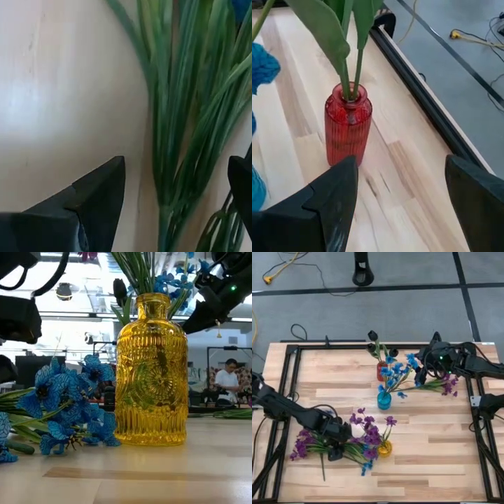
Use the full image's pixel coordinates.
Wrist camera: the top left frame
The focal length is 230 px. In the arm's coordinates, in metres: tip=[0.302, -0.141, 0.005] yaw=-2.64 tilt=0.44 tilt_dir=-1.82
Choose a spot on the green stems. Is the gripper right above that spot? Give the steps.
Green stems: pixel (182, 105)
Where the gripper would land: (172, 165)
Error right in the image ≈ 0.005 m
Error up in the image ≈ 0.030 m
Image right, in the arm's axes = (cos(yaw), sin(yaw)) = (cos(-2.64), sin(-2.64)) = (-0.877, -0.481)
Image up, in the arm's axes = (-sin(yaw), cos(yaw)) = (0.481, -0.877)
Move = error right × image right + error up × image up = 0.005 × (-0.877, -0.481) + 0.030 × (0.481, -0.877) = (0.010, -0.029) m
Target = tip + move = (0.302, -0.141) + (0.010, -0.029) = (0.312, -0.170) m
Length of the move = √(0.010² + (-0.029)²) = 0.031 m
Lined up (within 0.02 m)? 0.031 ≥ 0.02, so no
